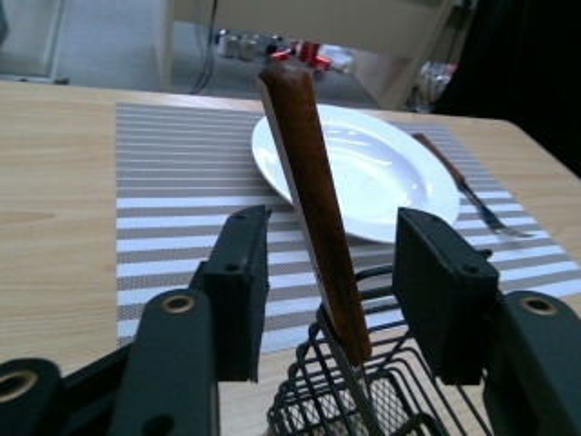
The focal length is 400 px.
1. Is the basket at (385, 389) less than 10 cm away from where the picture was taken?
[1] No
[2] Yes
[1]
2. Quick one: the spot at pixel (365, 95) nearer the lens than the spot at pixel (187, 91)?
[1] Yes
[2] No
[2]
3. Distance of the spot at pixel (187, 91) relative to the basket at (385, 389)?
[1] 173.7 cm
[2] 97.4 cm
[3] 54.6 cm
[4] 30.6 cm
[1]
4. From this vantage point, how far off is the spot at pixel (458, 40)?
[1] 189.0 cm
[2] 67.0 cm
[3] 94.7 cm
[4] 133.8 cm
[1]
